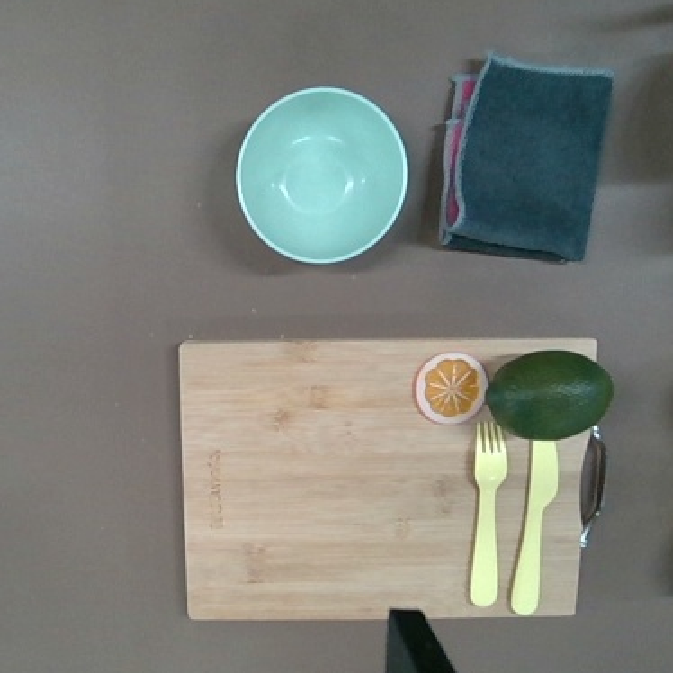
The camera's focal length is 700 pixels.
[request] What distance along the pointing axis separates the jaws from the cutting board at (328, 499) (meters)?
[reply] About 0.399 m.
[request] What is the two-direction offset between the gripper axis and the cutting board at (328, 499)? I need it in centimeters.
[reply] 9.1 cm right; 9.2 cm down.
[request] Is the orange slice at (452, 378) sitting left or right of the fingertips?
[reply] Right.
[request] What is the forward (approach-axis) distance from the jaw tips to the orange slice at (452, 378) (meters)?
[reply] About 0.384 m.
